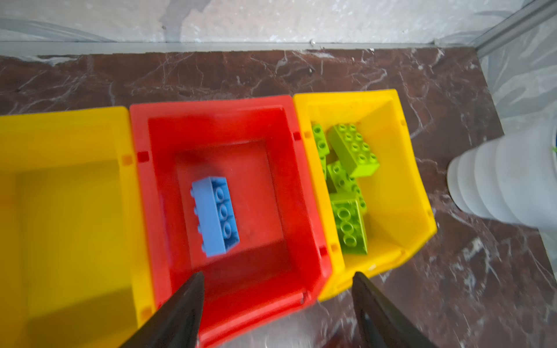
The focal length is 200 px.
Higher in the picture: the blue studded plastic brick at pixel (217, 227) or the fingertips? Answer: the blue studded plastic brick at pixel (217, 227)
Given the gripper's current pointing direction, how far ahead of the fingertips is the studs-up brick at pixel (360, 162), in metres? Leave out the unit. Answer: 0.132
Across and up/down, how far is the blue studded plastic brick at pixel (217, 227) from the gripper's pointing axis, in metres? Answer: left: 0.053; down: 0.031
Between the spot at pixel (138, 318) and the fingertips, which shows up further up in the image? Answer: the fingertips
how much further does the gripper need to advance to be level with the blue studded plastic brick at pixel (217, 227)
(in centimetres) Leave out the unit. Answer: 7.1
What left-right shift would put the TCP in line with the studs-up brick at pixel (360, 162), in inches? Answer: right: 3.6
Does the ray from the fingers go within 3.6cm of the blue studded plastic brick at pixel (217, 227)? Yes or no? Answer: no
